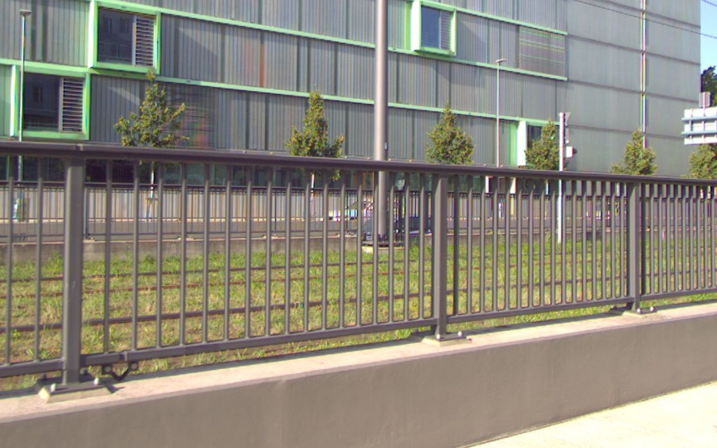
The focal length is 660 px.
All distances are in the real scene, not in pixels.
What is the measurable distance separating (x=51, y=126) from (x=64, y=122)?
782 mm

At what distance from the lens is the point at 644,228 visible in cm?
561

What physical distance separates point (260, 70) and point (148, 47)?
7302 mm

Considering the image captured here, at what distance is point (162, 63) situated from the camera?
114 ft

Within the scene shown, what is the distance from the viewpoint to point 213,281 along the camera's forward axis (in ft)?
27.6

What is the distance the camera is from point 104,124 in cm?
3272

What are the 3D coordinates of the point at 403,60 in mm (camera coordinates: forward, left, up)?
(46088, -3032, 10865)

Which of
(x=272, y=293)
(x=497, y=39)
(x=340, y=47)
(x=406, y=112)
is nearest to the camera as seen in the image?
(x=272, y=293)

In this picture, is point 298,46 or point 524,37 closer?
point 298,46

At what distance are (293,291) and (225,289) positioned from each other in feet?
2.79

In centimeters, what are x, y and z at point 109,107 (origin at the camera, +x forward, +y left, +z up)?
(3292, 1305, 582)

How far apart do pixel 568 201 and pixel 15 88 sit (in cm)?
3062

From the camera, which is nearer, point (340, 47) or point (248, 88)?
point (248, 88)

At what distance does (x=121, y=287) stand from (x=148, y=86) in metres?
22.7

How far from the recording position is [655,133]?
66.7 meters

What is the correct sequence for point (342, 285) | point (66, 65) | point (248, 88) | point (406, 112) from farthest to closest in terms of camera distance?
point (406, 112) → point (248, 88) → point (66, 65) → point (342, 285)

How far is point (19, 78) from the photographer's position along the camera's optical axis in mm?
25352

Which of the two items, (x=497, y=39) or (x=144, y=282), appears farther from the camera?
(x=497, y=39)

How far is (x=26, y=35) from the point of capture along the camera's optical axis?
30.0 meters

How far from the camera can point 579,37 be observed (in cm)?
5859

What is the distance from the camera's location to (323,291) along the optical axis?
27.4ft

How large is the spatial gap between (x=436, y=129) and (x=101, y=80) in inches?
785

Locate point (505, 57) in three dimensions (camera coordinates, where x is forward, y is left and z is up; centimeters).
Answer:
(5284, -1124, 1245)
